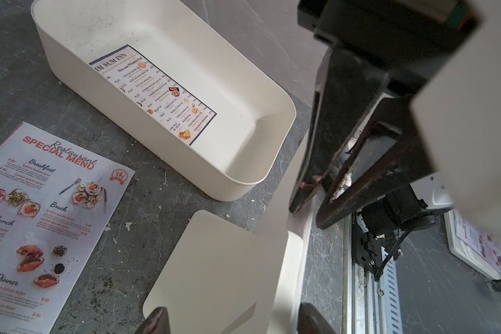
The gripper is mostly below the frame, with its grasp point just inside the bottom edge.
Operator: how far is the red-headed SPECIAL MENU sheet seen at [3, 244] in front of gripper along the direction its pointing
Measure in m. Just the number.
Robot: 0.118
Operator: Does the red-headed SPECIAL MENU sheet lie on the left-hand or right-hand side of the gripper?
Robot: left
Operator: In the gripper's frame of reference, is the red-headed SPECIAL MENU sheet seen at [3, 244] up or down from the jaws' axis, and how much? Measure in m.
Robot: 0.058 down
